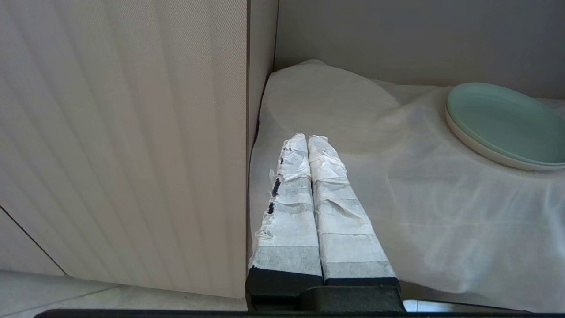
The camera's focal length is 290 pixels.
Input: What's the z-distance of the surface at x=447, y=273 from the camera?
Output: 445 millimeters.
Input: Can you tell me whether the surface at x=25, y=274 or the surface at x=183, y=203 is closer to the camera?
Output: The surface at x=183, y=203.
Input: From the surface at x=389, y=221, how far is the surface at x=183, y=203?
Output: 297 millimeters.
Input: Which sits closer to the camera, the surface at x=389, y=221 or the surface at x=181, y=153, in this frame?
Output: The surface at x=181, y=153.
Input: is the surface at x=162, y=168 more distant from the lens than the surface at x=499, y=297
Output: Nope.
